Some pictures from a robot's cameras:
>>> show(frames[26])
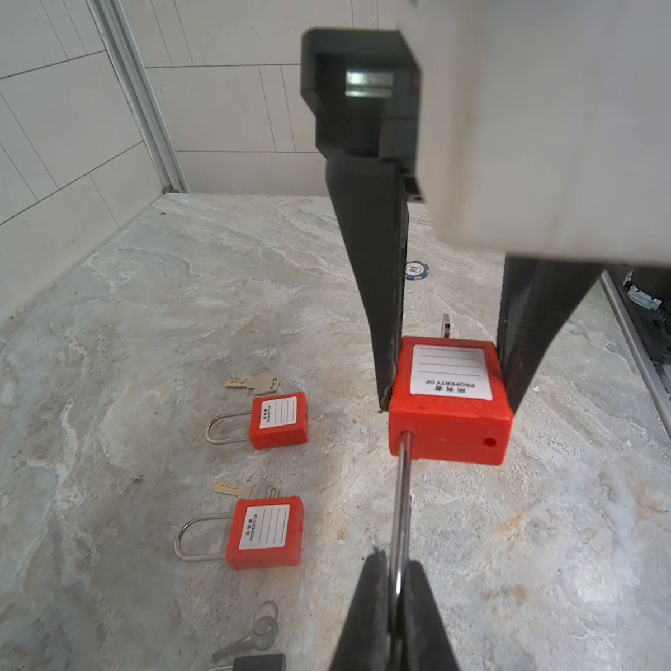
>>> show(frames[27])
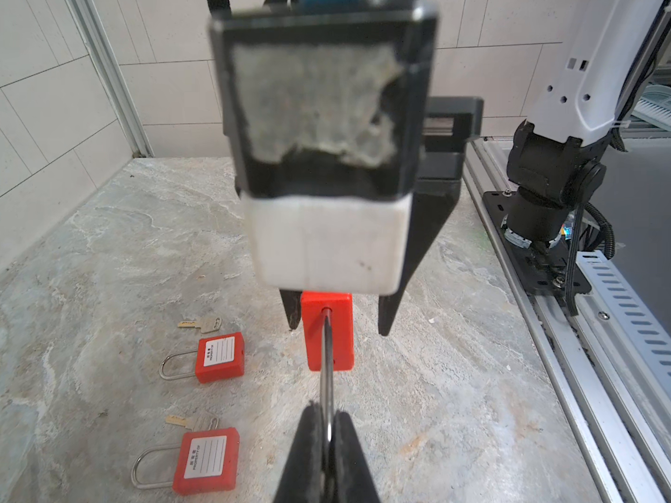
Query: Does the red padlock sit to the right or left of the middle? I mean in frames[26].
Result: right
